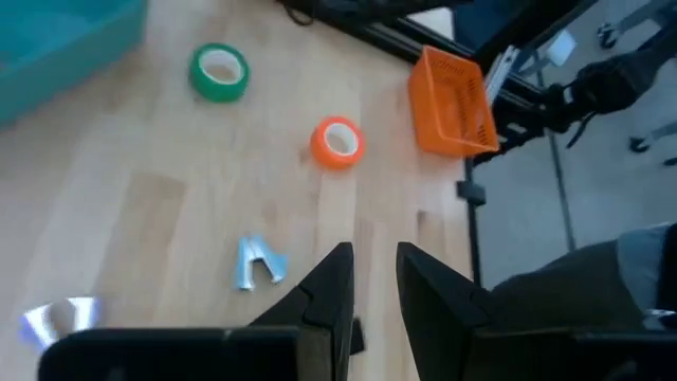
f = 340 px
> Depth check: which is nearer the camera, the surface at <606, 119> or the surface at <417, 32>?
The surface at <417, 32>.
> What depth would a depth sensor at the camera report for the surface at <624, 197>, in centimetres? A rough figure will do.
258 cm.
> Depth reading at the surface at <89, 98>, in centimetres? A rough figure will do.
32 cm.
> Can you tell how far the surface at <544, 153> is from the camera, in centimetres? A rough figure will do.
227 cm.
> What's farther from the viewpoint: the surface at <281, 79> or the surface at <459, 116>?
The surface at <459, 116>.
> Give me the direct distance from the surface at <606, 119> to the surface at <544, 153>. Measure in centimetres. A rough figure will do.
113 cm.
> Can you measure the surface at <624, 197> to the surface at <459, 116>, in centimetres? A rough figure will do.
283 cm.
